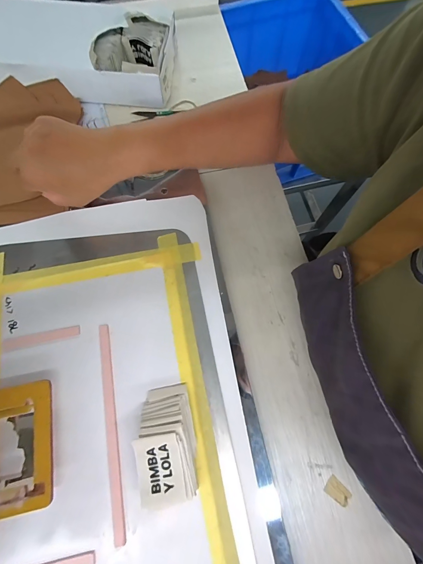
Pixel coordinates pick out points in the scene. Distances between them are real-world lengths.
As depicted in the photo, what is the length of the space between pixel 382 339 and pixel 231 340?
0.149 meters

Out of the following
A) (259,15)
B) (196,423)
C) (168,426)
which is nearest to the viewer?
(168,426)

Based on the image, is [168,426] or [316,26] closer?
[168,426]

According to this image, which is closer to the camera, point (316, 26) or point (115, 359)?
point (115, 359)

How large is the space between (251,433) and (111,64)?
0.534 metres

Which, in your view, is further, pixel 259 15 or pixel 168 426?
pixel 259 15

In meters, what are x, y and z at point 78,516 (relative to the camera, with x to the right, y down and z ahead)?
(-0.123, 0.216, 0.263)

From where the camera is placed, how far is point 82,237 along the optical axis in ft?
1.112

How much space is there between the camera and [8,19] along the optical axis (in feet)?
1.280

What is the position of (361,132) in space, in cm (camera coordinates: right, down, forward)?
(12.6, -12.6, 21.8)

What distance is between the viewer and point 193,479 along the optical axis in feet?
0.835

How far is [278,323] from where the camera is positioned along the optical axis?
12.89 inches

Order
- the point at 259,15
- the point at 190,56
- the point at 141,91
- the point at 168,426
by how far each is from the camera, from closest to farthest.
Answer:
the point at 168,426 → the point at 141,91 → the point at 190,56 → the point at 259,15

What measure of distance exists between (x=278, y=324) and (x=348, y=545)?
0.216 m

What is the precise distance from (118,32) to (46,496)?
0.597 metres

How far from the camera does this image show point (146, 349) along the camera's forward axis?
304mm

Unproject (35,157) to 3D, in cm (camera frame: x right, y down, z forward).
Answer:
(-18.1, -12.9, 27.3)

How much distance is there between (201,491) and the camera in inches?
10.34

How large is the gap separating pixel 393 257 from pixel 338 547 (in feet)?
0.936

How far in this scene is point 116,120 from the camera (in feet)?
1.372

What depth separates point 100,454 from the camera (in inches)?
10.90

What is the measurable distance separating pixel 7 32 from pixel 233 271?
1.589ft

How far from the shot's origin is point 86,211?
1.138ft
